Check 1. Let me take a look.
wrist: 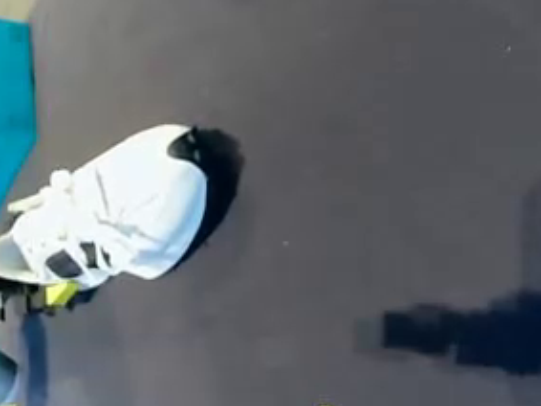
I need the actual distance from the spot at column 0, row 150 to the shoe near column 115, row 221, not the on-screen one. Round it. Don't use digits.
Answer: forty-two centimetres
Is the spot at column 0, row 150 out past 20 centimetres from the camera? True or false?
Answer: true
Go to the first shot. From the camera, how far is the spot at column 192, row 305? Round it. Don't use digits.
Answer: thirty-three centimetres
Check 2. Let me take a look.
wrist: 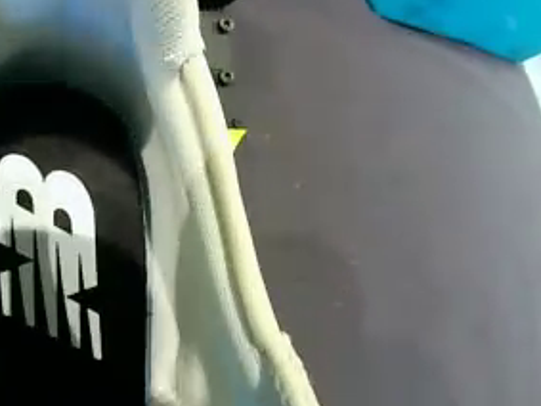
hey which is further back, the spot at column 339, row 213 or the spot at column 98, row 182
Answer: the spot at column 339, row 213
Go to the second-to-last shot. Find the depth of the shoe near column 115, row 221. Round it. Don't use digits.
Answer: twenty-nine centimetres
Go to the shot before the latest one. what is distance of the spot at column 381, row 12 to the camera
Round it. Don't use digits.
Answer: twenty-three centimetres
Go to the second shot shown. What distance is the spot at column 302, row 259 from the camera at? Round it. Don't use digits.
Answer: nineteen centimetres
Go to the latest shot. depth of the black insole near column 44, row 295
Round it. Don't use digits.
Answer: nine centimetres
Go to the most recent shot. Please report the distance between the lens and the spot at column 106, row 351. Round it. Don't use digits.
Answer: ten centimetres
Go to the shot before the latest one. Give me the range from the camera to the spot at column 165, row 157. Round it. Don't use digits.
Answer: twenty-seven centimetres
